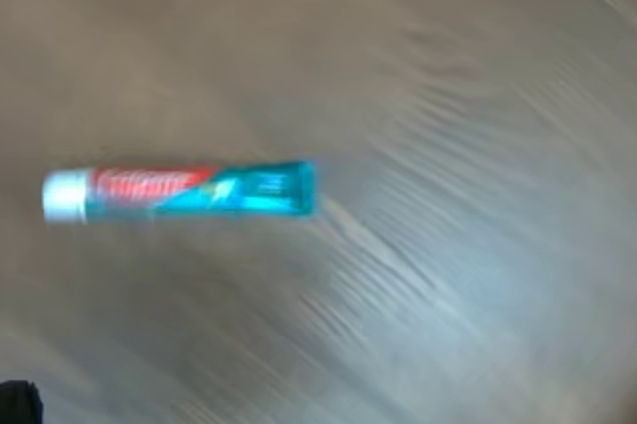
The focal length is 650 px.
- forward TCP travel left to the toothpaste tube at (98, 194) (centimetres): 25.5
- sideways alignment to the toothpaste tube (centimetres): 15.0 left
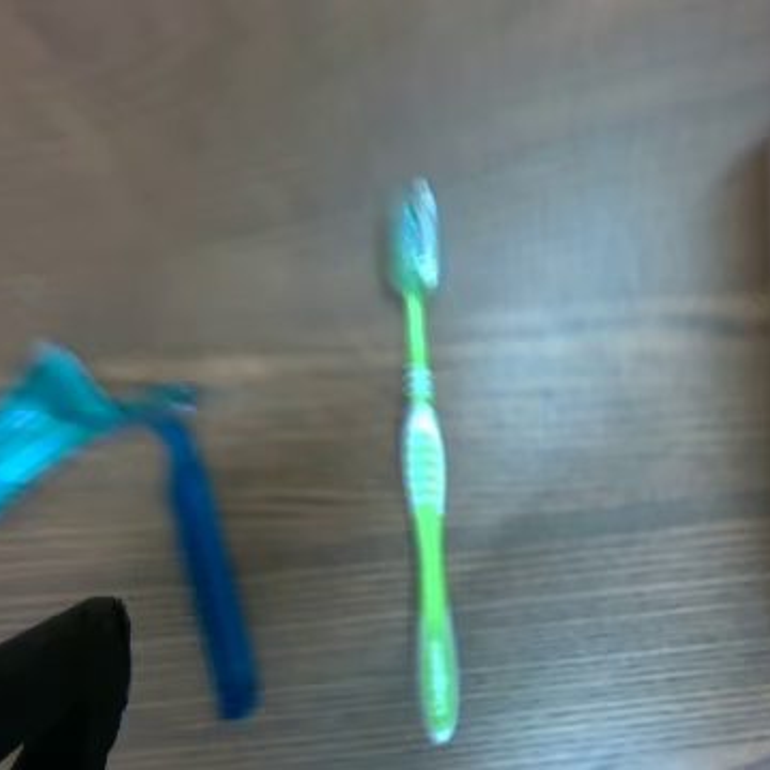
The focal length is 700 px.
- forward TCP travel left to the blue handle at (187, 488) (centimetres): 12.8
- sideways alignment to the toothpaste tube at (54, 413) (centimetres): 14.1 left
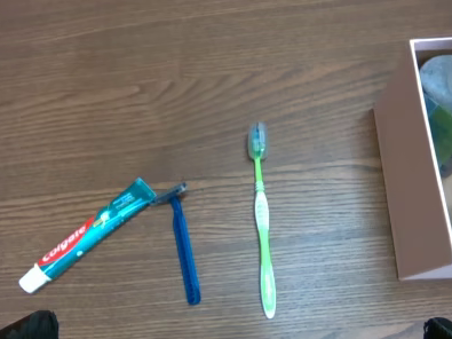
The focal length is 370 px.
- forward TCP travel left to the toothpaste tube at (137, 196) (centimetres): 26.4
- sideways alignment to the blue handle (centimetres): 5.9 left
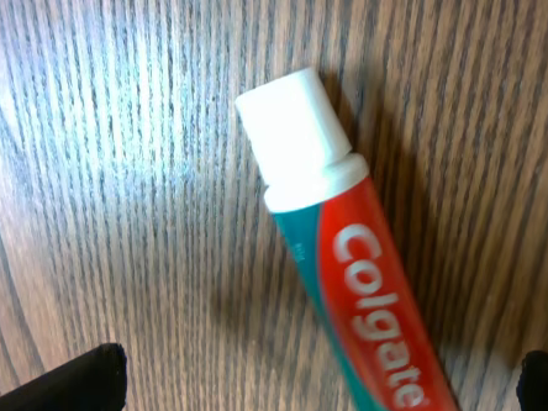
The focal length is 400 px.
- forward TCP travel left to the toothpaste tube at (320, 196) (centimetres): 0.6
